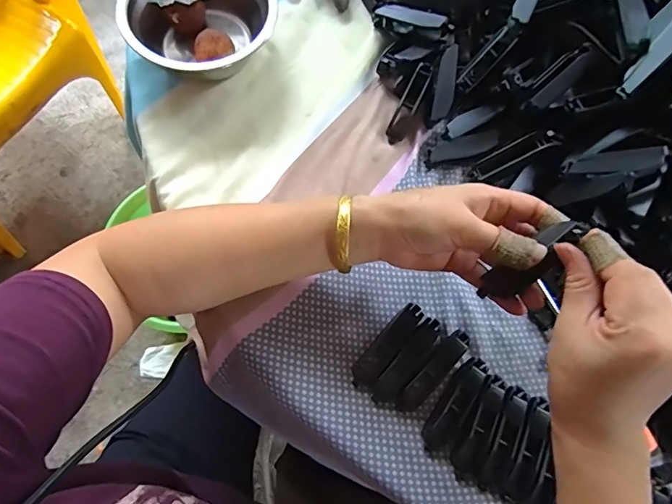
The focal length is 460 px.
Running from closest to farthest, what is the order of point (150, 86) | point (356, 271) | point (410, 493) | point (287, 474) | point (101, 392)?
point (410, 493), point (356, 271), point (150, 86), point (287, 474), point (101, 392)

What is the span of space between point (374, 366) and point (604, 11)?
0.356 meters

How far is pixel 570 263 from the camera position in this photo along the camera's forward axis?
286 mm

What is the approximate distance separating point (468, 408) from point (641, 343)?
0.443ft

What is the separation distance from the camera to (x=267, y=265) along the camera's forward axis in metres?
0.322

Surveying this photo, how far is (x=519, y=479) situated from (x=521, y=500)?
15 mm

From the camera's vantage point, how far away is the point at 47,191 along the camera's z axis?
1207 mm

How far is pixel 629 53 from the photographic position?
15.10 inches

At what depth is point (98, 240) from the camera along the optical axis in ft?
1.055

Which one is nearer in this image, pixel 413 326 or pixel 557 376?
pixel 557 376

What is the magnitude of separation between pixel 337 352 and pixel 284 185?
147mm

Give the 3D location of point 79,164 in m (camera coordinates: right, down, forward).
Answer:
(-0.731, -0.248, 1.271)

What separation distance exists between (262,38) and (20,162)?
1213mm

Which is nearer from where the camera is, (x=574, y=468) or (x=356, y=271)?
(x=574, y=468)

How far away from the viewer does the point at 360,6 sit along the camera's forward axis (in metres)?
0.482

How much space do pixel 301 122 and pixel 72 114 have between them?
1225 mm

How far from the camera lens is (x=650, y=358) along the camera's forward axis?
0.781 feet

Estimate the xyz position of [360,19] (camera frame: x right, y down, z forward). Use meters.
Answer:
(0.024, -0.239, 0.478)

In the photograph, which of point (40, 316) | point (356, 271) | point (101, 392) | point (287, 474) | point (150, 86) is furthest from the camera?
point (101, 392)

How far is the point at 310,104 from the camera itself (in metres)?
0.439

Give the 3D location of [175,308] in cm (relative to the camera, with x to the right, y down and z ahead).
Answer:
(-11.9, 4.2, 33.6)

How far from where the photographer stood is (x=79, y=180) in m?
1.237

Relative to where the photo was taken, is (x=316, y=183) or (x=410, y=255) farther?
(x=316, y=183)
